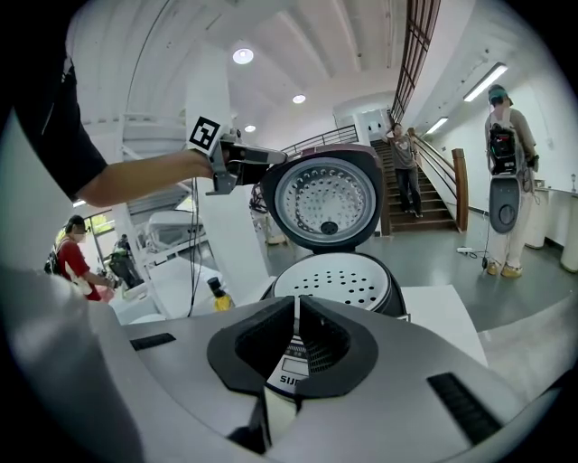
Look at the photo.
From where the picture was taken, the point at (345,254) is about 34.7 centimetres away.
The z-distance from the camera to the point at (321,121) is 527.5 centimetres.
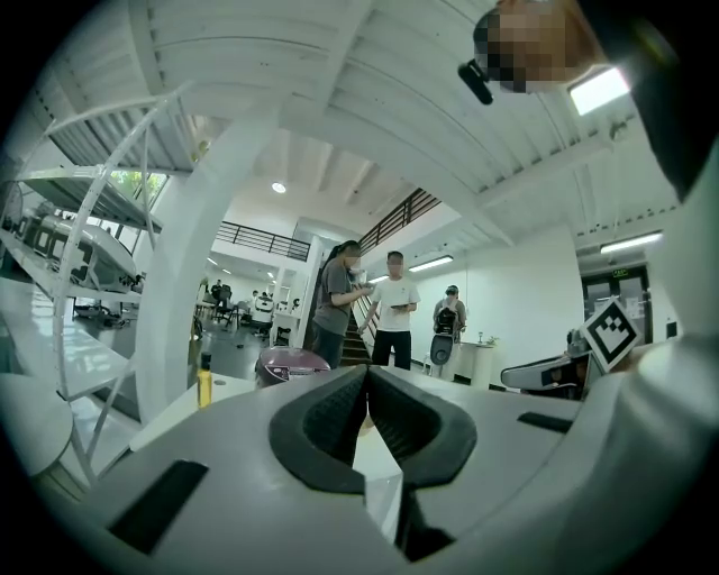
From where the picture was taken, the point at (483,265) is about 278.4 centimetres away.
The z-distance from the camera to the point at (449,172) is 158.5 centimetres.
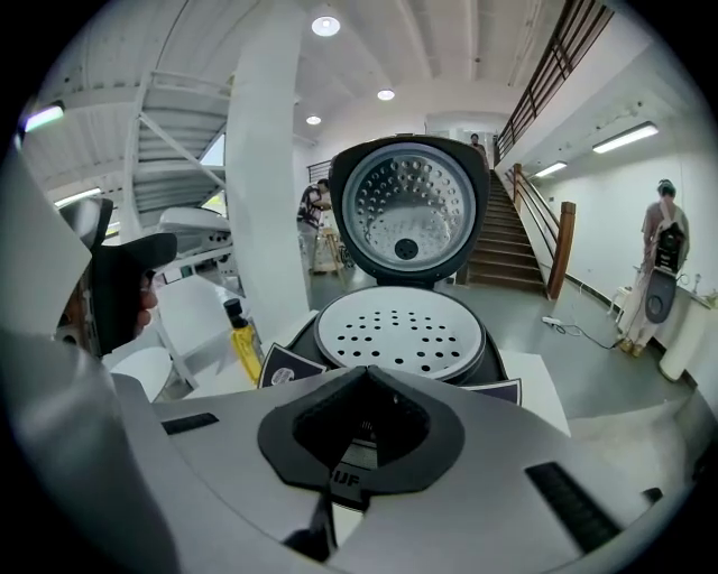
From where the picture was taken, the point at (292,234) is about 75.9 centimetres away.
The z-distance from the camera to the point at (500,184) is 344.2 centimetres.
